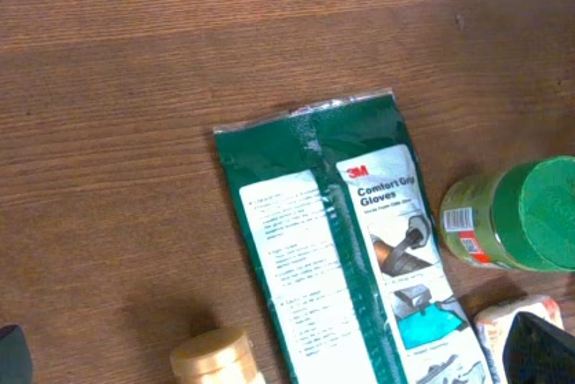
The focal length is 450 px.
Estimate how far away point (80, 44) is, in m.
0.307
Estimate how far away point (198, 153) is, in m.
0.310
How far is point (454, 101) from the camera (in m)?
0.348
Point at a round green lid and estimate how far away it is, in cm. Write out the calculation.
Location: (553, 205)
Edges: (545, 160), (567, 270)
Span in pixels = sqrt((567 - 545)^2 + (270 - 160)^2) = 112 px
Actual span: about 6.3 cm
Depth = focal length * actual span / span in pixels = 450 * 6.3 / 112 = 25.3 cm
